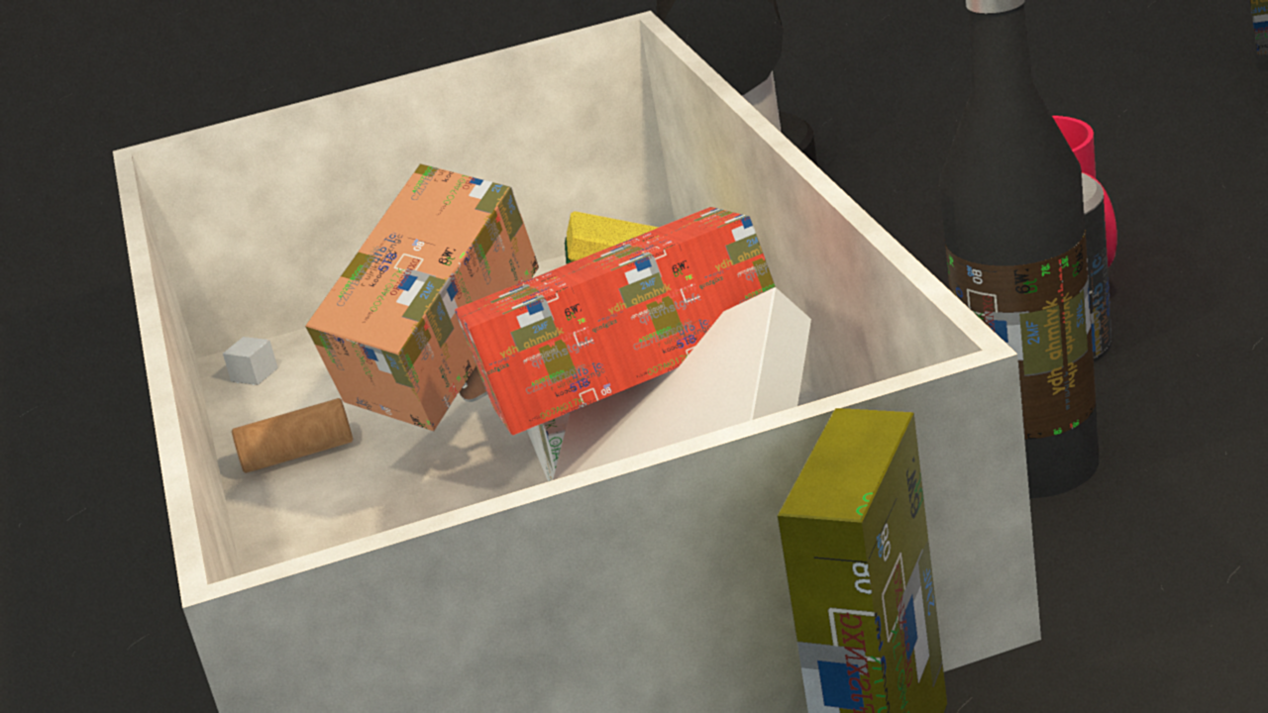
what depth is the cylinder seen at column 291, row 435 at
=> 4.2 feet.
Give me the depth of the box seen at column 417, row 293.
=> 3.8 feet.
Estimate, in the real 3D scene, the distance from the cube seen at column 250, row 360 to the cylinder seen at column 291, row 435.
=> 0.4 feet.
Depth to the cube seen at column 250, row 360, please.
=> 4.5 feet.
How far is the spot at column 320, row 422 from me, looking through this camera?
=> 4.2 feet.
In terms of distance from the camera, by what margin does the spot at column 582, row 457 exceed the spot at column 448, row 612?
=> 0.6 feet.
Is distance camera to the spot at column 750, row 152 smaller than 7 feet? True or false?
=> True.
If you measured from the camera, would the spot at column 588, row 458 or the spot at column 535, row 449 be closer?
=> The spot at column 588, row 458.
